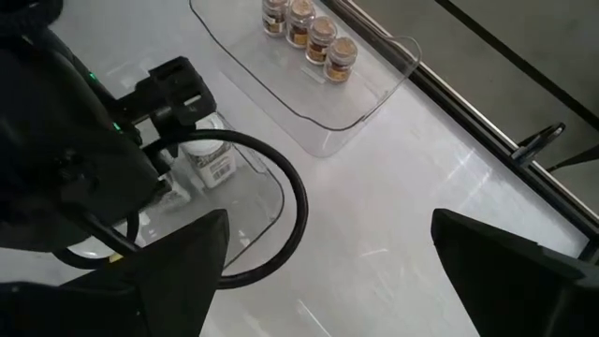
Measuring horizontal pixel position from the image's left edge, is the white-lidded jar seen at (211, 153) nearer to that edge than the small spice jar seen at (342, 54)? Yes
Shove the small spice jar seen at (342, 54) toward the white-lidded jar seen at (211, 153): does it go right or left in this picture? Left
